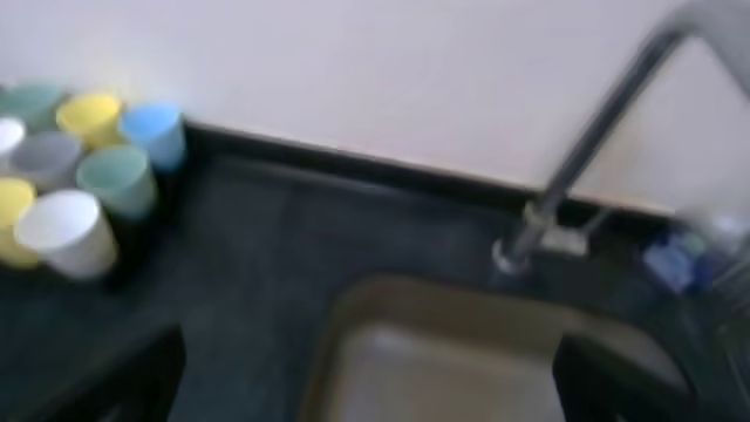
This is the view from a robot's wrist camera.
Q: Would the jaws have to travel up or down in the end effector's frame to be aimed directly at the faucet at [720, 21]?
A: Up.
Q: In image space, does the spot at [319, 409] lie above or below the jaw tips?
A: Below.
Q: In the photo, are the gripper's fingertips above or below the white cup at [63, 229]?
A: Below.
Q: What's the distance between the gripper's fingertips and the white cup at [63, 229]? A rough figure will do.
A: About 45 cm.
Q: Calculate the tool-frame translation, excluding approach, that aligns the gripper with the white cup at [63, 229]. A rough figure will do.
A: 33 cm left and 13 cm down.
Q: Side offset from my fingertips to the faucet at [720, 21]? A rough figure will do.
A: 24 cm right.
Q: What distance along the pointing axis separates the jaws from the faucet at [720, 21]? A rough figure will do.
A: About 23 cm.
